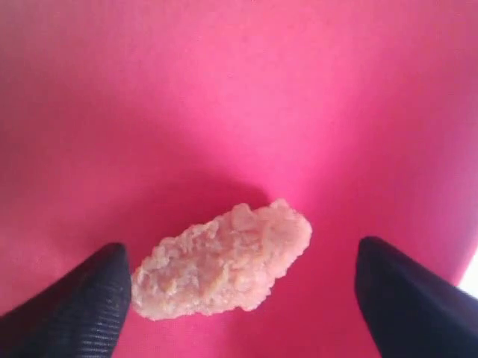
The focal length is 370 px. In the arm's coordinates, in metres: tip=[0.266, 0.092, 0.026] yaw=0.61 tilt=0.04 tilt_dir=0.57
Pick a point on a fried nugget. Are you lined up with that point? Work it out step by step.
Fried nugget: at (223, 261)
Spot straight below the gripper: (239, 237)
Offset right in the picture ≈ -0.006 m
Offset up in the picture ≈ -0.008 m
Picture right, in the arm's axes = (cos(yaw), sin(yaw)) = (cos(0.61), sin(0.61)) = (0.820, 0.573)
Picture up, in the arm's axes = (-sin(yaw), cos(yaw)) = (-0.573, 0.820)
Move = offset right × picture right + offset up × picture up = -0.006 × (0.820, 0.573) + (-0.008) × (-0.573, 0.820) = (0.000, -0.010) m
Goal = tip + move = (0.266, 0.092) + (0.000, -0.010) = (0.266, 0.082) m
Length of the move = √(0.000² + (-0.010)²) = 0.010 m
Lined up (within 0.02 m)? 0.010 < 0.02, so yes
